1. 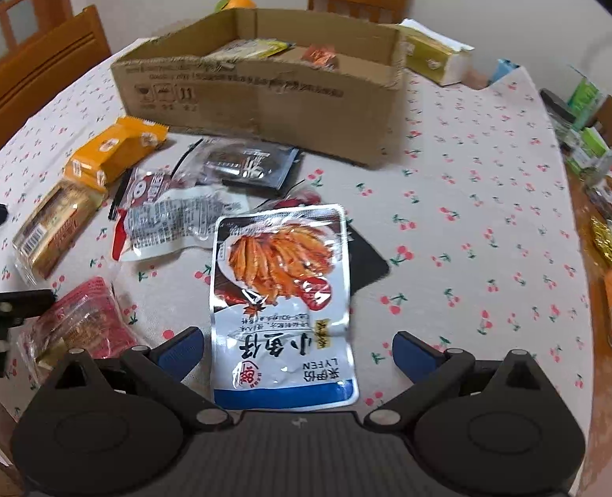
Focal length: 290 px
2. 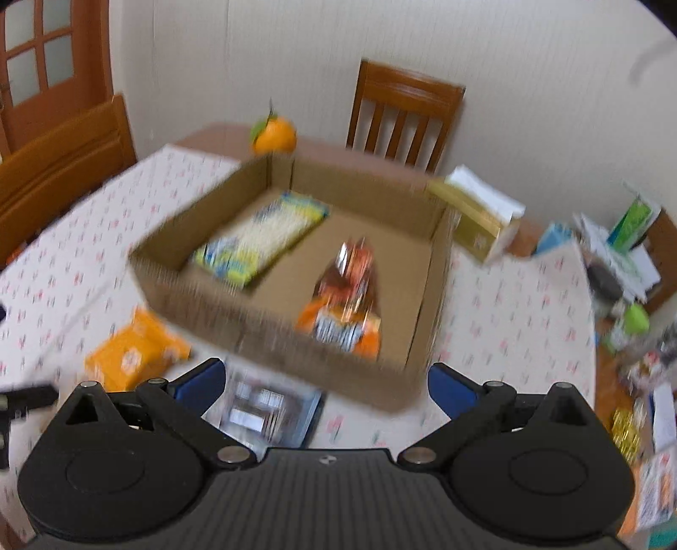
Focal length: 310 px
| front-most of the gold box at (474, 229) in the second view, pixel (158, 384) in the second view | Pixel (158, 384) in the second view |
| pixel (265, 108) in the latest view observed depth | 122.8 cm |
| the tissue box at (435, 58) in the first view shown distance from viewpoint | 32.7 cm |
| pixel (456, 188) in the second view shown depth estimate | 41.3 cm |
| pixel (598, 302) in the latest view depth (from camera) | 30.9 cm |
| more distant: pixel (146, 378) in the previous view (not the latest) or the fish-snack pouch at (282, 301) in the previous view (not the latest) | The fish-snack pouch at (282, 301) in the previous view (not the latest) |
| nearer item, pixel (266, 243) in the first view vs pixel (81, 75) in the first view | Pixel (266, 243) in the first view |
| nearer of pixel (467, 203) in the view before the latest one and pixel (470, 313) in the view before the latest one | Pixel (470, 313) in the view before the latest one |
